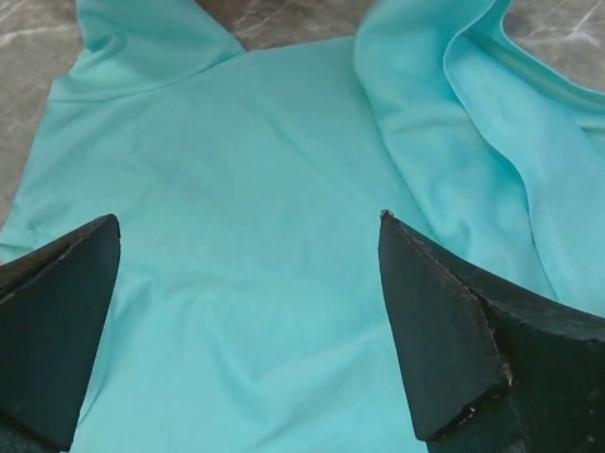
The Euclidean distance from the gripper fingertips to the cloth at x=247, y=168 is 9.9 in.
